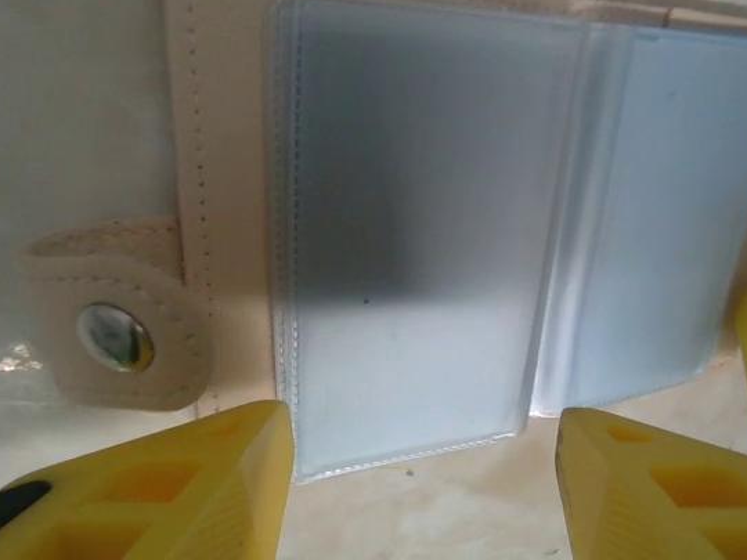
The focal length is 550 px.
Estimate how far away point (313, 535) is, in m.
0.129
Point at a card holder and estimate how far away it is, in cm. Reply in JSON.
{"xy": [511, 199], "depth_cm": 11.3}
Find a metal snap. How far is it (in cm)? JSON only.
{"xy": [112, 335], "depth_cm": 8.8}
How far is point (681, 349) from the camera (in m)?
0.157
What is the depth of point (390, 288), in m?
0.108
